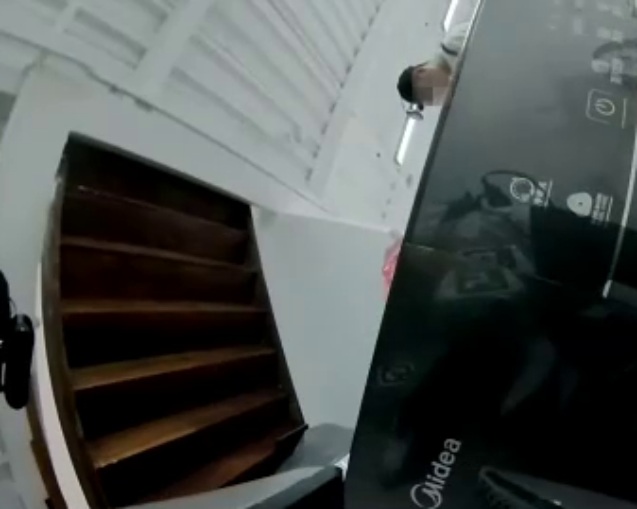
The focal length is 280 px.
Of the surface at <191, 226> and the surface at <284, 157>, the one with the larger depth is the surface at <284, 157>.
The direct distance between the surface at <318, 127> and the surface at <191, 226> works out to 180 centimetres.
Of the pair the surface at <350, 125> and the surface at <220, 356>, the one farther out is the surface at <350, 125>.
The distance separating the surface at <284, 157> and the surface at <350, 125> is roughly 95 centimetres.
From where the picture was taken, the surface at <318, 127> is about 304 centimetres away.
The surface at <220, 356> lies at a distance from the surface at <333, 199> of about 208 centimetres.
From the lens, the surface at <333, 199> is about 316 centimetres away.
